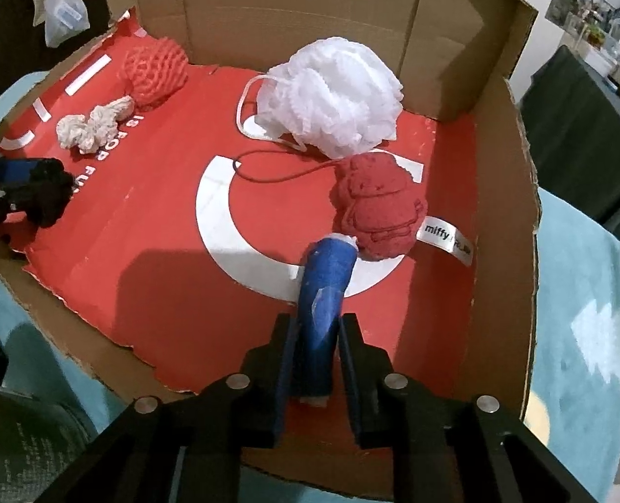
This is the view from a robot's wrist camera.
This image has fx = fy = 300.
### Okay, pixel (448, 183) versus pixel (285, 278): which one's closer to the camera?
Pixel (285, 278).

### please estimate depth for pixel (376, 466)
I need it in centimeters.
Approximately 9.6 cm.

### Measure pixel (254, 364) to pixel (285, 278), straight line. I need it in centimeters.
Approximately 7.2 cm.

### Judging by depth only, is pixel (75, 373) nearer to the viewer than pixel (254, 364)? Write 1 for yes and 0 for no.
0

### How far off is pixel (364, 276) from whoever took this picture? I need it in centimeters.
Approximately 15.8 cm.

